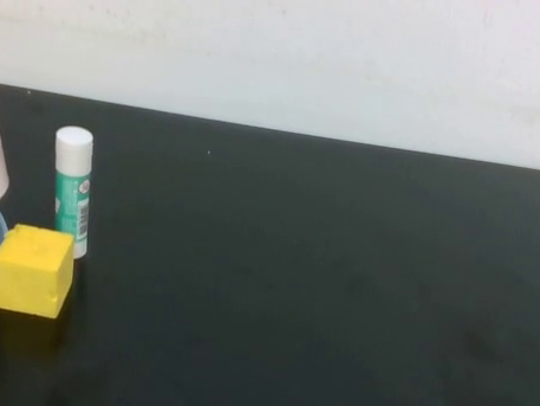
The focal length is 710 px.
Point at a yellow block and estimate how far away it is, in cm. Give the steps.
Position in the image: (34, 257)
Edge pixels: (25, 313), (40, 229)
Size in pixels = √((40 - 25)² + (313 - 229)²) = 85 px
Physical size ≈ 4.4 cm
Distance = focal length · physical size / size in pixels = 710 · 4.4 / 85 = 36.8 cm
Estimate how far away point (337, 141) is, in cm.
57.8
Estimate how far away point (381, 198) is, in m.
0.525
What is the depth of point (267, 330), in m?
0.398
